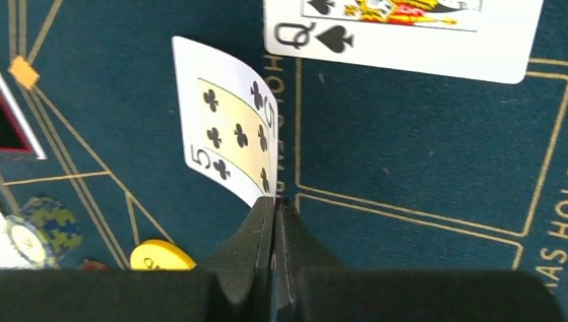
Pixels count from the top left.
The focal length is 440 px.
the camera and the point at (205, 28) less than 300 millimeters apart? Yes
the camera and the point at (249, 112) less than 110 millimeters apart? No
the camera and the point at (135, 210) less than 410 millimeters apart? Yes
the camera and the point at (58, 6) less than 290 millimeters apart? Yes
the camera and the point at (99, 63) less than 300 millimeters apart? Yes
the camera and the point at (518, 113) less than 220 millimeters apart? Yes
